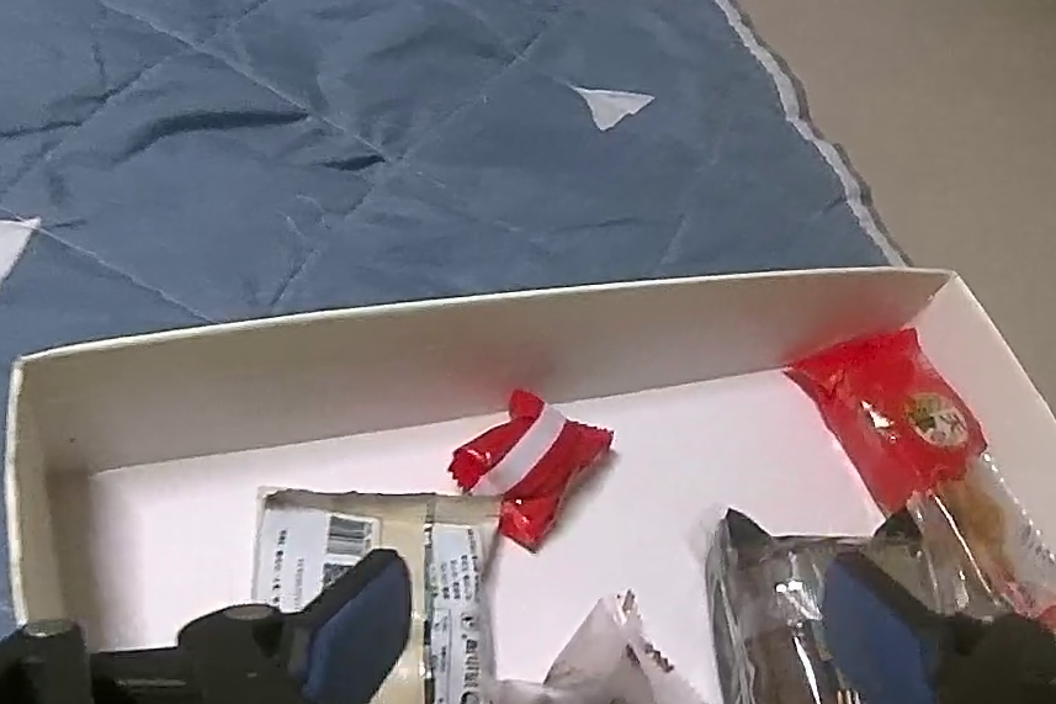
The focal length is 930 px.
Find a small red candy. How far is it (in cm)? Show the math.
Pixel: (528, 459)
Edge pixels: (486, 431), (566, 490)
Apparent size = √((566 − 486)² + (490 − 431)²) = 99 px
Physical size ≈ 2.8 cm
Depth = focal length × physical size / apparent size = 930 × 2.8 / 99 = 26.3 cm
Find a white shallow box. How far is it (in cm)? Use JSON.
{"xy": [143, 448], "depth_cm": 21.3}
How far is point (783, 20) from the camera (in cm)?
56.0
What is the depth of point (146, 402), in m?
0.201
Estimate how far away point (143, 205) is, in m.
0.266
